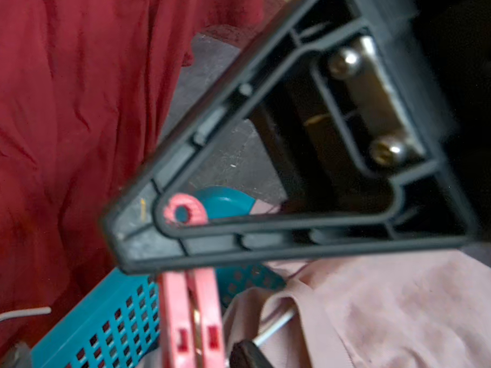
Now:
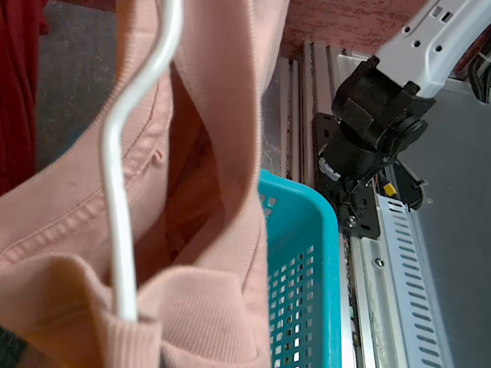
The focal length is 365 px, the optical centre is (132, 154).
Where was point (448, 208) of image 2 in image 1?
out of view
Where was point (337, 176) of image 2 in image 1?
out of view
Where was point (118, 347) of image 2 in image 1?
moved
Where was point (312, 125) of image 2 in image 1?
out of view
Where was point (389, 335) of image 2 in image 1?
out of view
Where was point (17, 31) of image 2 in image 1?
[158, 54]
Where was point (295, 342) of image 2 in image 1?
out of view
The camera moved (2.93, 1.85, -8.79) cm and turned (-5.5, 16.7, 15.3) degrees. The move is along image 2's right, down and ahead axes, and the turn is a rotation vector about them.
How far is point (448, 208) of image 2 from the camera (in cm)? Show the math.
Match in image 1: out of view, so can't triangulate
Depth ≈ 47.7 cm
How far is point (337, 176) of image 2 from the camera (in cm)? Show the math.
Match in image 1: out of view, so can't triangulate
Depth ≈ 47.3 cm
